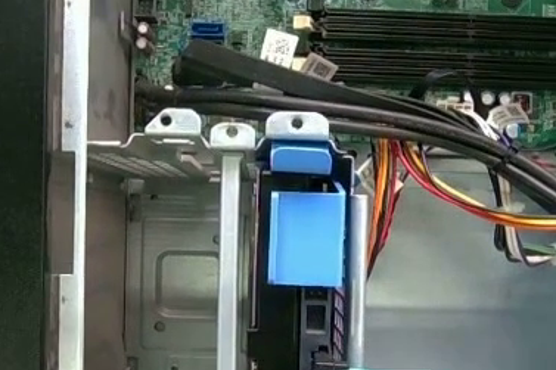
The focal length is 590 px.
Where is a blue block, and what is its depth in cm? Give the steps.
Pixel: (307, 221)
Endpoints: (305, 285), (308, 192)
Span in the image = sqrt((308 - 305)^2 + (285 - 192)^2) = 93 px
Physical span: about 2.6 cm
Distance from the camera = focal length * physical span / span in the image = 590 * 2.6 / 93 = 16.5 cm
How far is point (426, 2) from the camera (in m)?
0.301
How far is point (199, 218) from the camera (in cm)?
31.4
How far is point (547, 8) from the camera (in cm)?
30.4
